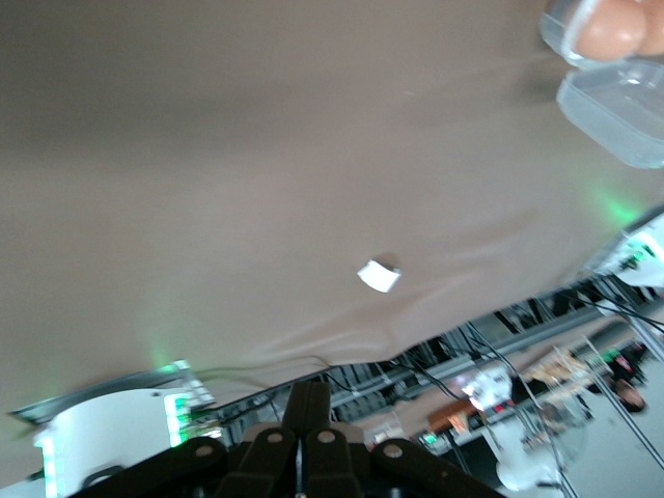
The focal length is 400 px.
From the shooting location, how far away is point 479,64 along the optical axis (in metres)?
0.319

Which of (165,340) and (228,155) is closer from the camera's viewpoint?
(228,155)

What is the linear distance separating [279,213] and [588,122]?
257 millimetres

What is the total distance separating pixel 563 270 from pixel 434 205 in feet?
1.869

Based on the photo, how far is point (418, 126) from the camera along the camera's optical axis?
34.8 centimetres

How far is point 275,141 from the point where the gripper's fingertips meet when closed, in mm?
205

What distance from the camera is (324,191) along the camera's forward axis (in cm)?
36.8

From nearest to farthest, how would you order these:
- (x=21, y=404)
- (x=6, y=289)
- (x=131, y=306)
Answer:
(x=6, y=289) → (x=131, y=306) → (x=21, y=404)

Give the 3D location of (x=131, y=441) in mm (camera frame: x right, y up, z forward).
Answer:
(-249, -230, 487)

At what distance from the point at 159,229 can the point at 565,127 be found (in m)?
0.425

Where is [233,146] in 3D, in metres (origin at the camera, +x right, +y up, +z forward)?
(-0.074, 0.078, 0.292)

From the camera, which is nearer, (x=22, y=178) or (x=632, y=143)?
(x=22, y=178)

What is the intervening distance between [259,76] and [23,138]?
0.471ft

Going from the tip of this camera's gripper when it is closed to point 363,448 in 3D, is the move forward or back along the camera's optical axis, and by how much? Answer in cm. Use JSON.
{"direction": "back", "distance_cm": 4.5}

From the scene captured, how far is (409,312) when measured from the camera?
27.89 inches

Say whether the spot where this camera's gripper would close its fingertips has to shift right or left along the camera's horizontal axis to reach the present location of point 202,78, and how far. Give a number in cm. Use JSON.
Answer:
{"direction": "left", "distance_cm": 7.1}

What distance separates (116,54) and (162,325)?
0.299m

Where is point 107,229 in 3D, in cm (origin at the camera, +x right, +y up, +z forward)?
(-17.6, 1.8, 30.8)

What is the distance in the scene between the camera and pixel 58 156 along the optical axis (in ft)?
0.814

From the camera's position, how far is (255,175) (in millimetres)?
322

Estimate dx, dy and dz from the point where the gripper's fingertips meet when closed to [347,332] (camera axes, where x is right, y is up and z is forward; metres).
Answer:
(0.030, -0.069, 0.503)

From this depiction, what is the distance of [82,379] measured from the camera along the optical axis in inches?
18.36

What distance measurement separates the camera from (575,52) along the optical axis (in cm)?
29.6

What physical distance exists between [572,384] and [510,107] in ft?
6.318

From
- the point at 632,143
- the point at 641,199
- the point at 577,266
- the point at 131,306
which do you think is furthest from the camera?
the point at 577,266

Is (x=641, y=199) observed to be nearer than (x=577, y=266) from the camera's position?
Yes

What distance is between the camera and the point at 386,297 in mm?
614
